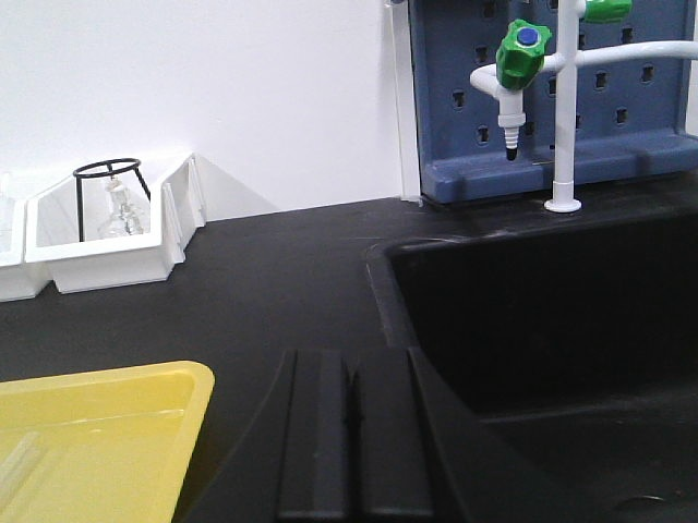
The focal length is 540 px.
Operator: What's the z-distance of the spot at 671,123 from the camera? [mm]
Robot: It's 800 mm away.
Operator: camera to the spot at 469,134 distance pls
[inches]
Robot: Close to 31.5 in.
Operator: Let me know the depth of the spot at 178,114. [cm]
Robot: 79.0 cm, roughly.
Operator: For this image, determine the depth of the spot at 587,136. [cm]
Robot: The spot at 587,136 sits about 81.1 cm away.
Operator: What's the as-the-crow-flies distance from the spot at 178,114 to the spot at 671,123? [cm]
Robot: Just about 72.1 cm.
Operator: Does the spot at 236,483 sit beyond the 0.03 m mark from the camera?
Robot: yep
